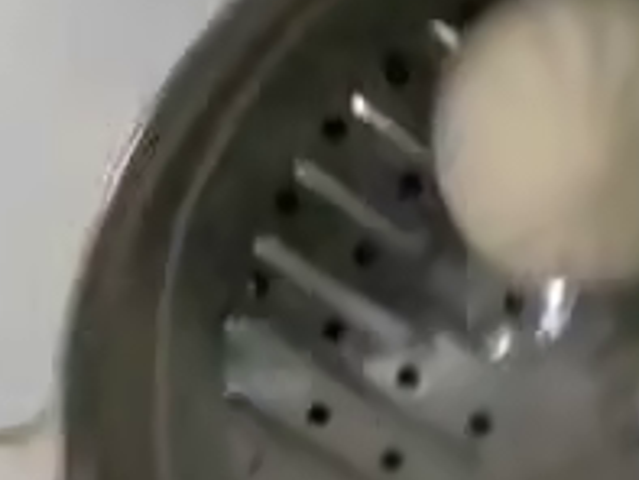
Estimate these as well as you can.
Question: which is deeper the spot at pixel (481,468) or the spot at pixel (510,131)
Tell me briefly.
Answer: The more distant is the spot at pixel (481,468).

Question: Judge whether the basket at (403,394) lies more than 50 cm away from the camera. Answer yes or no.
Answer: No

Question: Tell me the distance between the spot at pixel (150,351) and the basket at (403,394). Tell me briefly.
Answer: roughly 7.1 cm

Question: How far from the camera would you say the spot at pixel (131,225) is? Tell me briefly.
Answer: Roughly 22.5 cm from the viewpoint.

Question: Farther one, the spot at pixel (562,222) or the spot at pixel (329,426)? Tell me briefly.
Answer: Probably the spot at pixel (329,426).

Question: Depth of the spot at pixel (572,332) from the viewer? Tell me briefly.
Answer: Depth: 29.5 cm.

